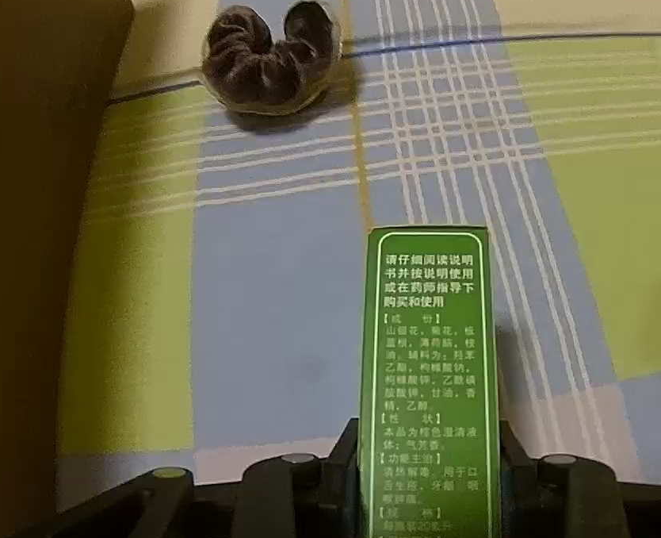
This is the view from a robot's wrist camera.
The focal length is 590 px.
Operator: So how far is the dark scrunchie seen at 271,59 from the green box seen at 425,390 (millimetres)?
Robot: 157mm
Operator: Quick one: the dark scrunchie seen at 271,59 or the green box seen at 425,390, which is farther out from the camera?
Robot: the dark scrunchie
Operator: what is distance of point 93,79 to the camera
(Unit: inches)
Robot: 9.6in
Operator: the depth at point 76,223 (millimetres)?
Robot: 227mm
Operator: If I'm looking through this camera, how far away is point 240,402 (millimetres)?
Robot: 188mm
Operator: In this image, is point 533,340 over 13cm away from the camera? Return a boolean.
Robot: true
